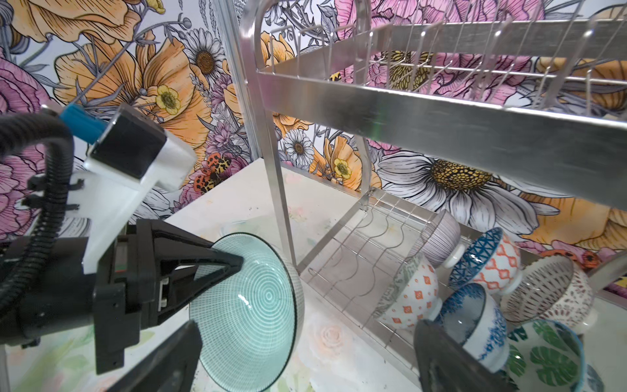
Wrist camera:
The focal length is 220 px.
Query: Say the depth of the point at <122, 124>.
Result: 11.9 centimetres.
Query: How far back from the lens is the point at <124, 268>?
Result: 13.5 centimetres.
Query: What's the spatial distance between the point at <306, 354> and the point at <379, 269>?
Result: 18.6 centimetres.
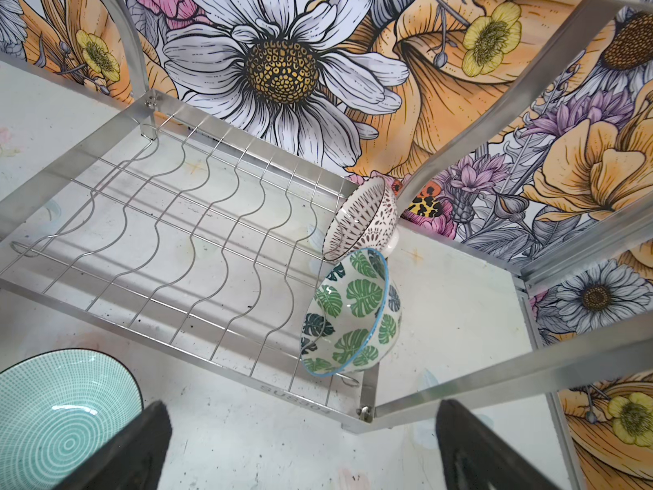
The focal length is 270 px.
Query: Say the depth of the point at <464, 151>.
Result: 29.5 centimetres.
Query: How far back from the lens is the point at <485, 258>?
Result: 56.8 centimetres.
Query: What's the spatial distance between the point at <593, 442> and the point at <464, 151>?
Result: 45.1 centimetres.
